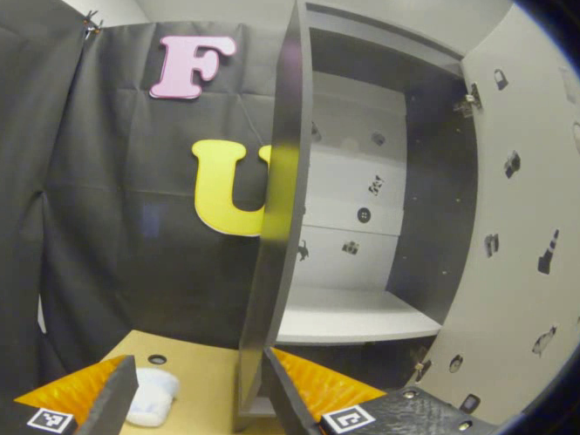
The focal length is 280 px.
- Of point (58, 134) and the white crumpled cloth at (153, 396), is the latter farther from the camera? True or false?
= false
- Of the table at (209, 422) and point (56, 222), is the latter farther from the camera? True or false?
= true
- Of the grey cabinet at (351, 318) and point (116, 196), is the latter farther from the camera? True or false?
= true
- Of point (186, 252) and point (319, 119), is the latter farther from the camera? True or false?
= false
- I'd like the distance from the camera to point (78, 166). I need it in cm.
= 67.5
